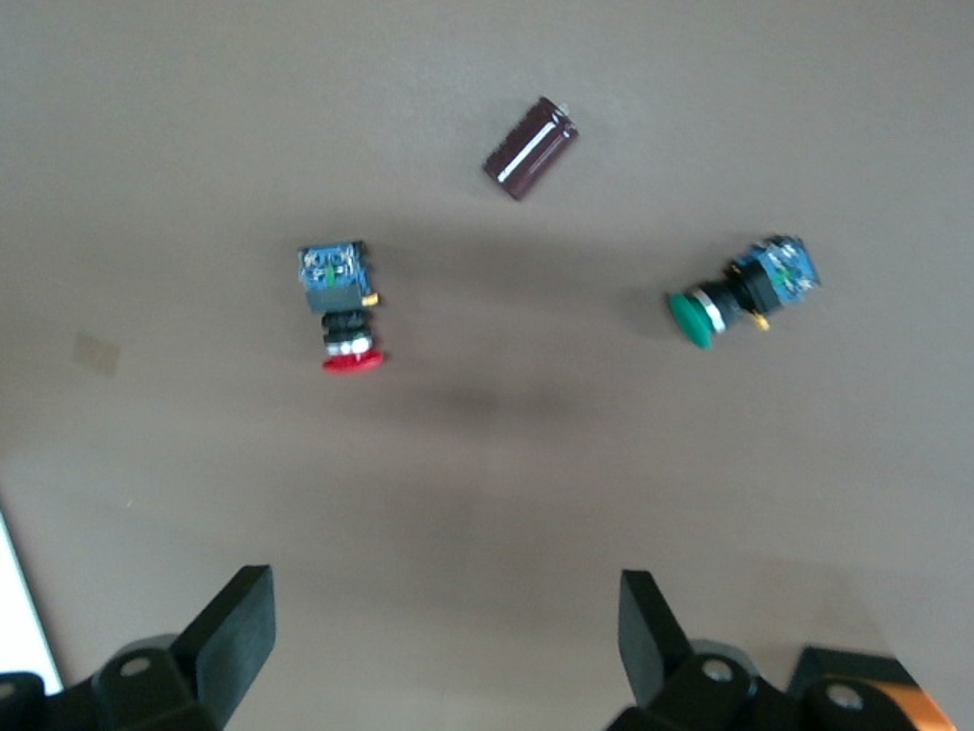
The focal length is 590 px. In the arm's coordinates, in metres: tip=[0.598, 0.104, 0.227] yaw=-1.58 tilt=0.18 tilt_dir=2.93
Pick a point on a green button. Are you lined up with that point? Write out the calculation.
Green button: at (741, 291)
Where the gripper would land: (482, 357)
Error right in the picture ~ 0.155 m
Error up in the picture ~ 0.046 m
Picture right, in the arm's axes = (cos(yaw), sin(yaw)) = (cos(-1.58), sin(-1.58)) = (-0.009, -1.000)
Picture up, in the arm's axes = (-sin(yaw), cos(yaw)) = (1.000, -0.009)
Move = error right * picture right + error up * picture up = 0.155 * (-0.009, -1.000) + 0.046 * (1.000, -0.009) = (0.045, -0.155) m
Target = tip + move = (0.598, 0.104) + (0.045, -0.155) = (0.643, -0.051) m
Distance to move = sqrt(0.045**2 + (-0.155)**2) = 0.161 m
Lined up (within 0.02 m)? 0.161 >= 0.02, so no
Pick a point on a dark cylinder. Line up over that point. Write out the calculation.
Dark cylinder: at (531, 148)
Where the gripper would land: (482, 357)
Error right in the picture ~ 0.030 m
Error up in the picture ~ 0.126 m
Picture right, in the arm's axes = (cos(yaw), sin(yaw)) = (cos(-1.58), sin(-1.58)) = (-0.009, -1.000)
Picture up, in the arm's axes = (-sin(yaw), cos(yaw)) = (1.000, -0.009)
Move = error right * picture right + error up * picture up = 0.030 * (-0.009, -1.000) + 0.126 * (1.000, -0.009) = (0.126, -0.031) m
Target = tip + move = (0.598, 0.104) + (0.126, -0.031) = (0.724, 0.073) m
Distance to move = sqrt(0.126**2 + (-0.031)**2) = 0.130 m
Lined up already (within 0.02 m)? 0.130 >= 0.02, so no
